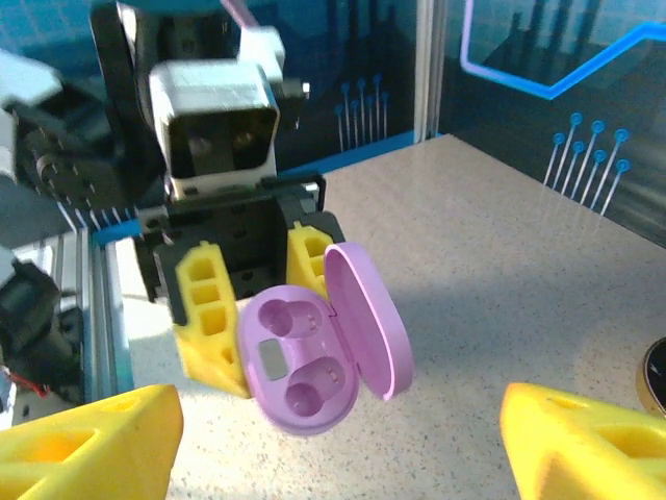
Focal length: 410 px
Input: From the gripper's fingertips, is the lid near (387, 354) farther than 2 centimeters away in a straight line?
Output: Yes.
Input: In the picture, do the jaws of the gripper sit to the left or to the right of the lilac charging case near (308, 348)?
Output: right
